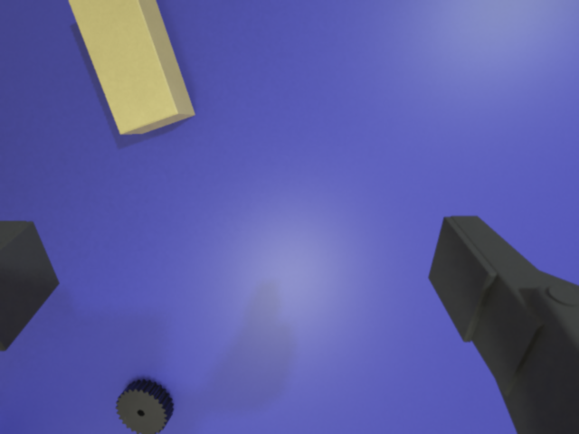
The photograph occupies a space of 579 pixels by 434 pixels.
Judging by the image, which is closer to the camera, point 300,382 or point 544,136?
point 544,136

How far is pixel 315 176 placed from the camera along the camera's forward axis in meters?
0.233

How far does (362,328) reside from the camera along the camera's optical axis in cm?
25.4

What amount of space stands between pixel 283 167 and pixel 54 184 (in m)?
0.176

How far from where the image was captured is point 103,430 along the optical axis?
0.321 m

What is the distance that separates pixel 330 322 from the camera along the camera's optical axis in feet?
0.844

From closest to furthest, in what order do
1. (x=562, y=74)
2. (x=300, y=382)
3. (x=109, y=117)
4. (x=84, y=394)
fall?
(x=562, y=74)
(x=109, y=117)
(x=300, y=382)
(x=84, y=394)

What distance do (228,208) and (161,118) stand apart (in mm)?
72

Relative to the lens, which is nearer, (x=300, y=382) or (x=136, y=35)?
(x=136, y=35)

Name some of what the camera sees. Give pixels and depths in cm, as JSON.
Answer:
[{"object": "gear", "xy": [145, 407], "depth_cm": 28.9}, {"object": "box", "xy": [133, 62], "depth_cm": 20.8}]

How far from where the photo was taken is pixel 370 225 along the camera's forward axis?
0.772 feet

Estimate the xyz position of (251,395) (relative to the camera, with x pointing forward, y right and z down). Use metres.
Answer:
(0.284, -0.030, 0.144)

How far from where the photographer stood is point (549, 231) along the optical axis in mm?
218

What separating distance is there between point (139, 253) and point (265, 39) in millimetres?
177

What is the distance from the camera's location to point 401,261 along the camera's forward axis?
0.238 metres

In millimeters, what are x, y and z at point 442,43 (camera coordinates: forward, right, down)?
(203, 88, -99)

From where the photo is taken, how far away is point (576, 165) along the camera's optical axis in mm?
207

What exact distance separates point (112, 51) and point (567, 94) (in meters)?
0.262
